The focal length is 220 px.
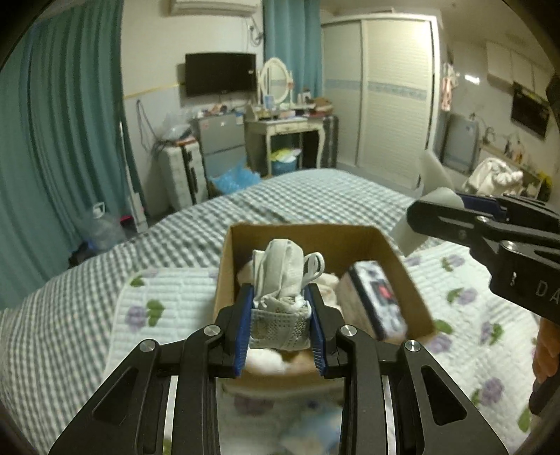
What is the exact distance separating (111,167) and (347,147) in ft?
8.384

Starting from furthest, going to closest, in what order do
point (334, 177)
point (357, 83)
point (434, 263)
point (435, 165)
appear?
1. point (357, 83)
2. point (334, 177)
3. point (434, 263)
4. point (435, 165)

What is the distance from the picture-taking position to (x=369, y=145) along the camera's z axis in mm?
2151

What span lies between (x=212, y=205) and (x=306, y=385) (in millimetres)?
447

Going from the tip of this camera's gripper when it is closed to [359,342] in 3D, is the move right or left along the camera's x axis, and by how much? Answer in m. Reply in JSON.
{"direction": "right", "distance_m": 0.030}

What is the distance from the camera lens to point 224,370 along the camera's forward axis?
0.209 feet

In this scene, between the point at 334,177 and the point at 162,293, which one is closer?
the point at 162,293

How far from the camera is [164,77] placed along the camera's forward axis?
1276 mm

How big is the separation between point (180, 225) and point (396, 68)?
2.376 meters

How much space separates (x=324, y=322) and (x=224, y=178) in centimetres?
151.2

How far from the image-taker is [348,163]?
2507 mm

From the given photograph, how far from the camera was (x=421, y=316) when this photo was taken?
0.187 m

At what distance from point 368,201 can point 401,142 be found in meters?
1.890

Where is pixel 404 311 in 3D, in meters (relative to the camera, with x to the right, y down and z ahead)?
(0.153, 0.092, 0.217)

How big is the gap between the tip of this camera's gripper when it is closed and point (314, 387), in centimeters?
11.5

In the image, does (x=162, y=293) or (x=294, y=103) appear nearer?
(x=162, y=293)

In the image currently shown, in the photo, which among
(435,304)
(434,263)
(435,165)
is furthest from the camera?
(434,263)

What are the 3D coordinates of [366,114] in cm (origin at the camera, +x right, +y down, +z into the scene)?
(99.3, -134.7, 199.1)

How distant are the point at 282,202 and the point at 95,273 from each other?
459 mm

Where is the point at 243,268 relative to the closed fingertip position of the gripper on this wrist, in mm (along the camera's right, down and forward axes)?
(-44, 9, 148)

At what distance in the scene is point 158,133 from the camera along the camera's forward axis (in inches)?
59.33

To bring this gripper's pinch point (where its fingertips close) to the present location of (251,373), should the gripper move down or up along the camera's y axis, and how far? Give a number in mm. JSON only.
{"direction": "down", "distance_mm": 64}

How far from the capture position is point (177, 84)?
54.21 inches

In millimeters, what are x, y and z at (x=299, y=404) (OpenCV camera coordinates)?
(26, 197, 194)

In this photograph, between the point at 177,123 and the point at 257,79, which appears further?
the point at 257,79

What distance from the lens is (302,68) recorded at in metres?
1.950

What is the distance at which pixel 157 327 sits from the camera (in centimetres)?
25.1
